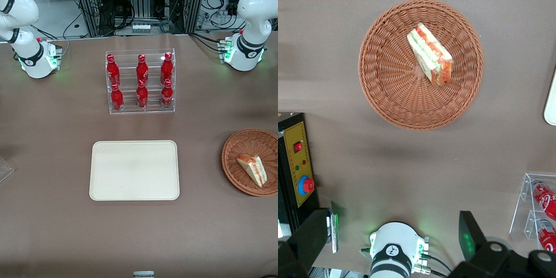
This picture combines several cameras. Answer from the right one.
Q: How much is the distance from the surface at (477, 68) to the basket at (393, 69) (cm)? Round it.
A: approx. 21 centimeters
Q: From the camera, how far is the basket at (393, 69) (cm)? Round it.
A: approx. 58 centimeters
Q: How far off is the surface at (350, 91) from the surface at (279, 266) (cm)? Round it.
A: approx. 57 centimeters
